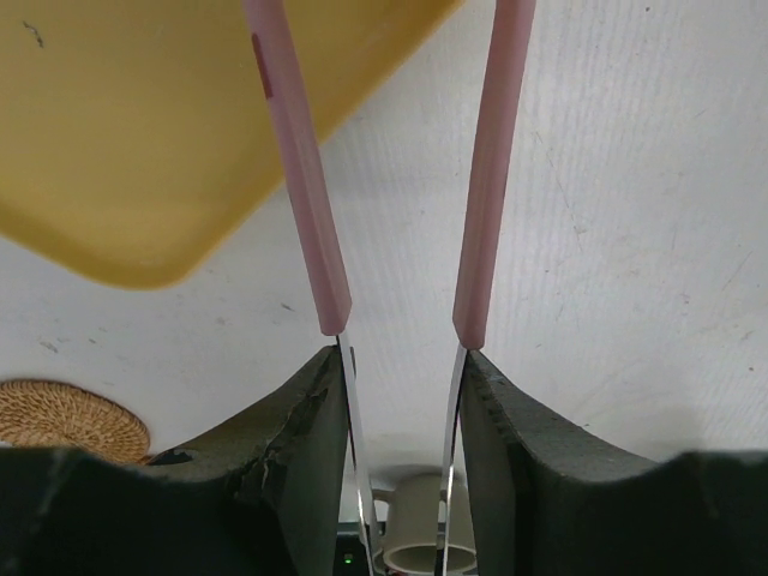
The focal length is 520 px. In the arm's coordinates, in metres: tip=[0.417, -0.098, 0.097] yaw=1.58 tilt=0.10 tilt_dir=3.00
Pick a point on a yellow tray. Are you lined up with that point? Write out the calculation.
Yellow tray: pixel (83, 132)
Where the gripper would land: (404, 209)
Error right in the image ≈ -0.110 m
Error up in the image ≈ 0.035 m
Image right, in the arm's axes = (cos(yaw), sin(yaw)) = (cos(1.58), sin(1.58)) = (-0.009, 1.000)
Image up, in the arm's axes = (-sin(yaw), cos(yaw)) = (-1.000, -0.009)
Move = error right × image right + error up × image up = -0.110 × (-0.009, 1.000) + 0.035 × (-1.000, -0.009) = (-0.034, -0.110) m
Goal = tip + move = (0.417, -0.098) + (-0.034, -0.110) = (0.383, -0.208) m
Distance to move = √((-0.034)² + (-0.110)²) = 0.115 m
Lined up (within 0.02 m)? 0.115 ≥ 0.02, so no
